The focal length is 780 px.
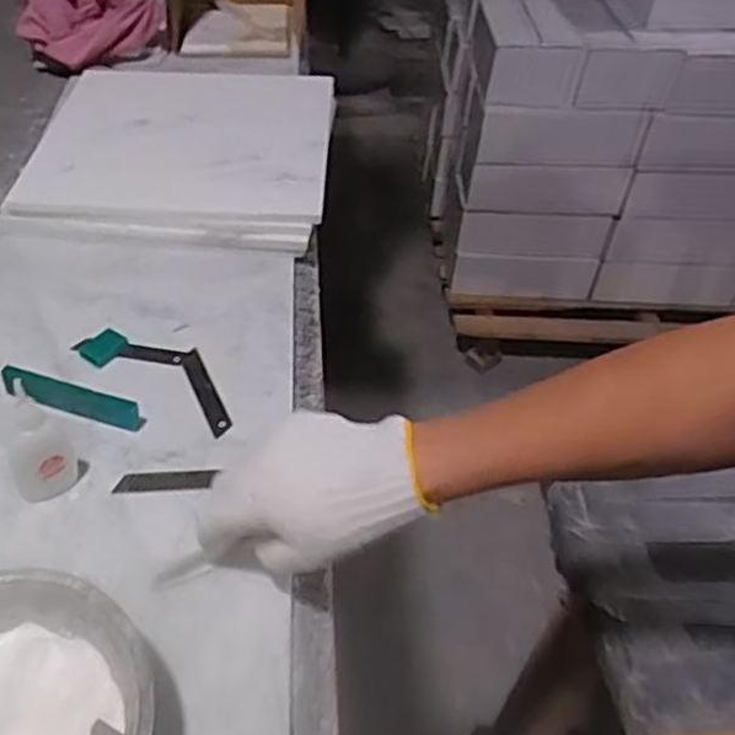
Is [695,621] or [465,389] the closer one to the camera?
[695,621]

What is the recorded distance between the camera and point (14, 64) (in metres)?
1.004

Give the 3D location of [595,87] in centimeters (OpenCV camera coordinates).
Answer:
(40.5, -51.7, 157.9)

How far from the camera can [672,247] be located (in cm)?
181.0

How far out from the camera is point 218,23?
111.5 cm

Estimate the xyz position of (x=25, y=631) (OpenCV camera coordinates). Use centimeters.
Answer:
(-20.0, 15.3, 42.0)

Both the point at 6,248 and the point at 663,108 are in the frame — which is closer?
the point at 6,248

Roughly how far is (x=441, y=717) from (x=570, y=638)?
60.8cm

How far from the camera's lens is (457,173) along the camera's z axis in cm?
181.8

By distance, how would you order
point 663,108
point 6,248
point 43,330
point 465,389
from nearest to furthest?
point 43,330
point 6,248
point 663,108
point 465,389

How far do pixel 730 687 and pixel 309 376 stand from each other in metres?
0.390

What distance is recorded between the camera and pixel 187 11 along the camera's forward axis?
119.1 cm

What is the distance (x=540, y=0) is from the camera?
5.674 feet

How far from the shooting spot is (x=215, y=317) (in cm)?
66.9

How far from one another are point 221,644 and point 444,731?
88.6 centimetres

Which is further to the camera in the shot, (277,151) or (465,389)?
(465,389)

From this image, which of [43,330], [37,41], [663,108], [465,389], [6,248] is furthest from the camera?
[465,389]

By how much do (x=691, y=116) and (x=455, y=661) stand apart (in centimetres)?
110.6

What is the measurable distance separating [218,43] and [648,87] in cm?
87.8

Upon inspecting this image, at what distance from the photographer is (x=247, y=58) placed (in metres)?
1.062

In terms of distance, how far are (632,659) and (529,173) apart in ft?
4.011

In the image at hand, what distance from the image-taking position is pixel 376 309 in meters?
1.971

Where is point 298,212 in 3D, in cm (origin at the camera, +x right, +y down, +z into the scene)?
(-7.2, -14.3, 73.6)
